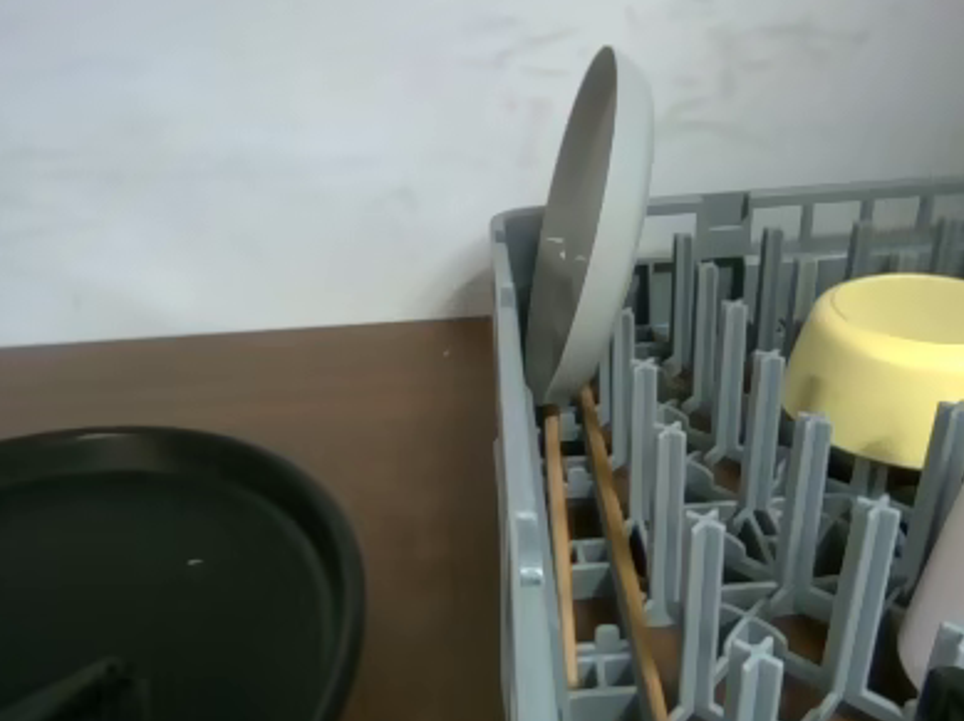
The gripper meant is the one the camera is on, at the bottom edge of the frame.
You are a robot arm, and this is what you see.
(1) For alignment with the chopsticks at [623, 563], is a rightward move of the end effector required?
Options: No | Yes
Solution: Yes
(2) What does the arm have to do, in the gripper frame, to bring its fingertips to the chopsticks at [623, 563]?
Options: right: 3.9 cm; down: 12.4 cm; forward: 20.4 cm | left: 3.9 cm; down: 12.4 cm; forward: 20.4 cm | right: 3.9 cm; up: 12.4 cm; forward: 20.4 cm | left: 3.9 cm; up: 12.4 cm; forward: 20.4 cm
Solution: right: 3.9 cm; down: 12.4 cm; forward: 20.4 cm
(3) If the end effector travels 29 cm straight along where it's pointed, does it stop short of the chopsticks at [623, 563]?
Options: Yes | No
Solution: No
